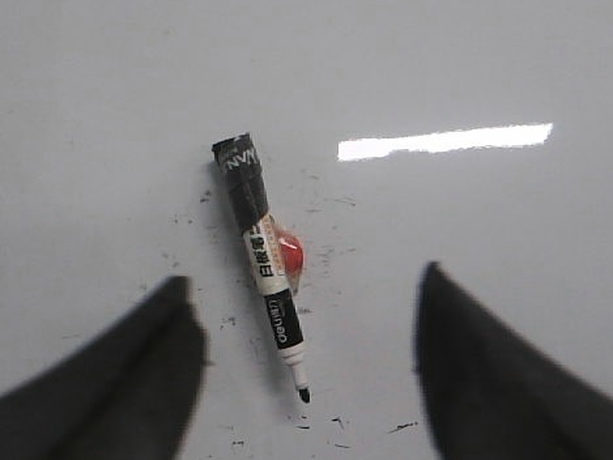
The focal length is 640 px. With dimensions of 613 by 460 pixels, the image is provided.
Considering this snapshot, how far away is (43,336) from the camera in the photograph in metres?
0.348

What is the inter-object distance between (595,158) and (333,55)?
0.154 meters

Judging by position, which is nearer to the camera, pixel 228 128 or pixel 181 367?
pixel 181 367

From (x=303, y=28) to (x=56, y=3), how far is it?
5.09 inches

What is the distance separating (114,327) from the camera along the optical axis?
100 millimetres

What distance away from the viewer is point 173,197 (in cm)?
34.3

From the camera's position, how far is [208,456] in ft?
1.168

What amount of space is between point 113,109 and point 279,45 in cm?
9.4

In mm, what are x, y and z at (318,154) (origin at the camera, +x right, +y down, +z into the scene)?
(6, -40, 343)

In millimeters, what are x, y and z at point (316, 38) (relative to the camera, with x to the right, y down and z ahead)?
(6, -102, 336)

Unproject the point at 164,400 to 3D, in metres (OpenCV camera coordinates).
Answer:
(-0.022, 0.026, 0.101)

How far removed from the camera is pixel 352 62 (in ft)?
1.110

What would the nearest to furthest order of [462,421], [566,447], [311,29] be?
[566,447] < [462,421] < [311,29]

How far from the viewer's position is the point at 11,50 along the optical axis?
33.3cm

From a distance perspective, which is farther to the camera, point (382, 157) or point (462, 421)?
point (382, 157)

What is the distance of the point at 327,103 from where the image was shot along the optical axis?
34.1 cm

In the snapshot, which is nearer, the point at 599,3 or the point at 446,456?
the point at 446,456

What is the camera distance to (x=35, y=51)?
0.333 m

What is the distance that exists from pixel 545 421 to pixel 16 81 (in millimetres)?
332

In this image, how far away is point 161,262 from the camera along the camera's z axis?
345 mm

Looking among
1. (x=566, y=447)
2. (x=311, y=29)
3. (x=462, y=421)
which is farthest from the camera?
(x=311, y=29)

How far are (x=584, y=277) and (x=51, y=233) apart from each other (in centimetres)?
28.9

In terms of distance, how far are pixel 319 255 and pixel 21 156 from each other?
0.544 feet
